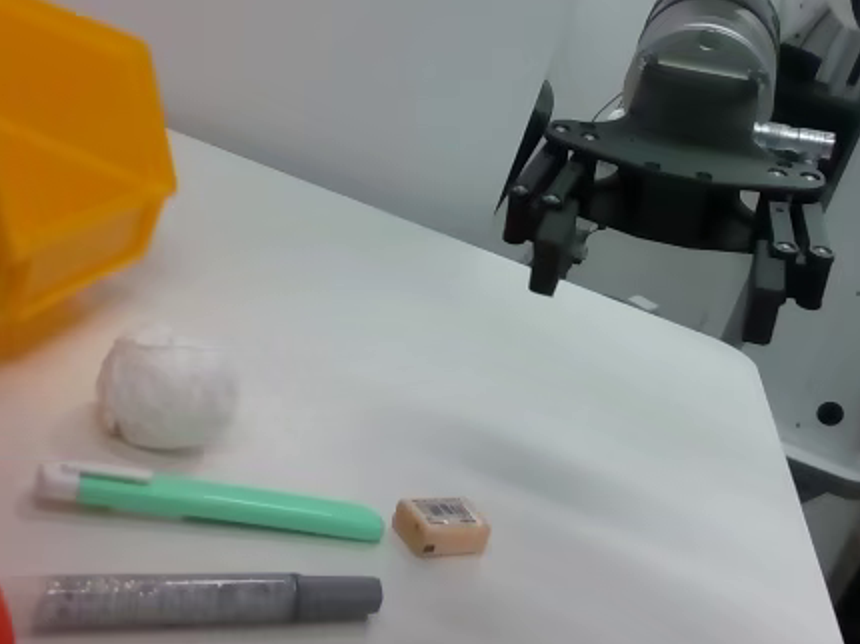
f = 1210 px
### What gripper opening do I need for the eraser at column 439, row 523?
Looks like 0.023 m.

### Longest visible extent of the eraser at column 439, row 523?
Somewhere around 0.038 m.

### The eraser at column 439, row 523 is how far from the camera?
Approximately 0.467 m.

